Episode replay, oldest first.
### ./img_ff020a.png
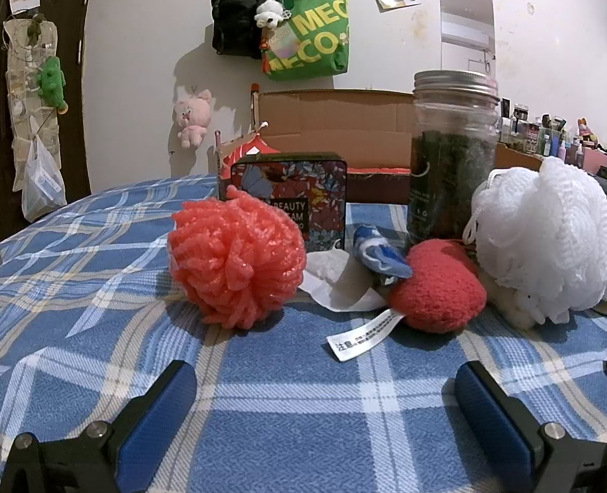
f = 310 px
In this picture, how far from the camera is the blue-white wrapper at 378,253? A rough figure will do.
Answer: 13cm
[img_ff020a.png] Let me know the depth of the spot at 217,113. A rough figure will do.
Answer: 128cm
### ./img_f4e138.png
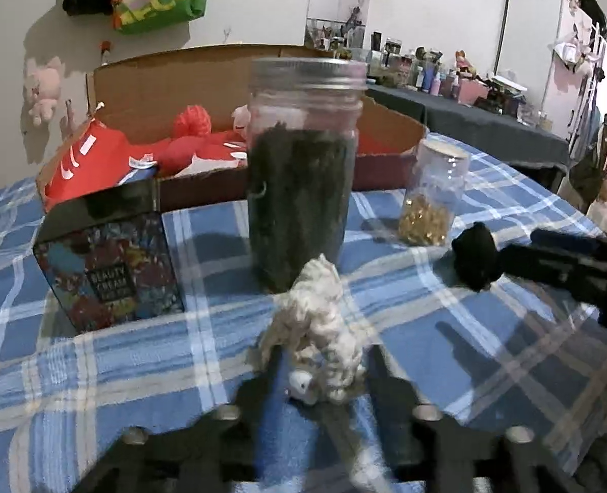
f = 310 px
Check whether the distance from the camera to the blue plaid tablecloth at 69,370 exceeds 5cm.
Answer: yep
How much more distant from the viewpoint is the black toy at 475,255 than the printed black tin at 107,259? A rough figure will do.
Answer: 6cm
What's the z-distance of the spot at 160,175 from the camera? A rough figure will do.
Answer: 31cm
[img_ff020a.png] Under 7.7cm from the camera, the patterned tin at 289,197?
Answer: nope
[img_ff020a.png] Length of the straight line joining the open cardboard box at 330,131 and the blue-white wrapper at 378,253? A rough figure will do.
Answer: 43cm
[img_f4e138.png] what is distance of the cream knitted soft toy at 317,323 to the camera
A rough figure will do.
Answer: 11cm
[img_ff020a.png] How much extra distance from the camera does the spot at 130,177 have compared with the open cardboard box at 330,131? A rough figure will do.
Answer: 88cm
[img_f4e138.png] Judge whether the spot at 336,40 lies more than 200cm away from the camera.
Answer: nope
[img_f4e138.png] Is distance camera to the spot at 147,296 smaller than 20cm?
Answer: yep
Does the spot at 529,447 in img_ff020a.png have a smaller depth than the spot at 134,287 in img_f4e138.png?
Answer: yep
